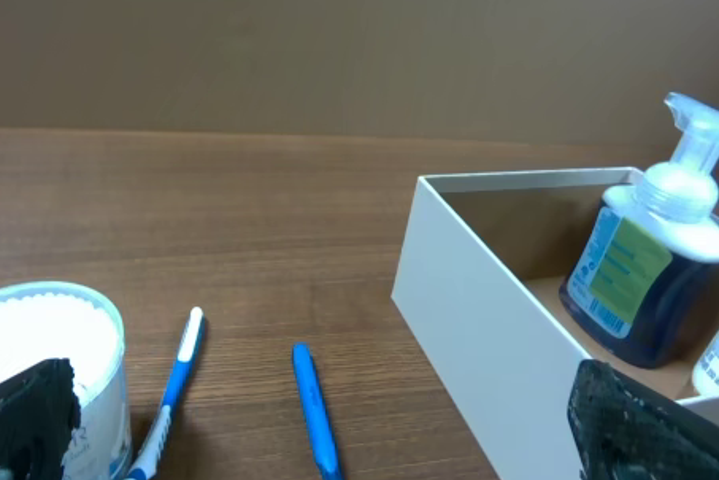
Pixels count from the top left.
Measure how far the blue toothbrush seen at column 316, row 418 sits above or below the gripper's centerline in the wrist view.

down: 15.0 centimetres

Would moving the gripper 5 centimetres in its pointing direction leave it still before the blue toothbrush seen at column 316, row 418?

yep

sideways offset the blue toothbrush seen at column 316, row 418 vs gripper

left: 0.5 centimetres

